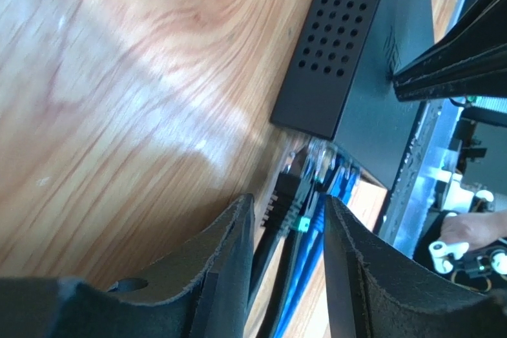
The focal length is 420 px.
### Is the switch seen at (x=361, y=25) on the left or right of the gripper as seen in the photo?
right

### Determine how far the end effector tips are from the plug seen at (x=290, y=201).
0.004 meters

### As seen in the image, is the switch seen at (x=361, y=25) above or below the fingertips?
above

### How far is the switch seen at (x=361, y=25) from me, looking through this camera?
0.145 meters

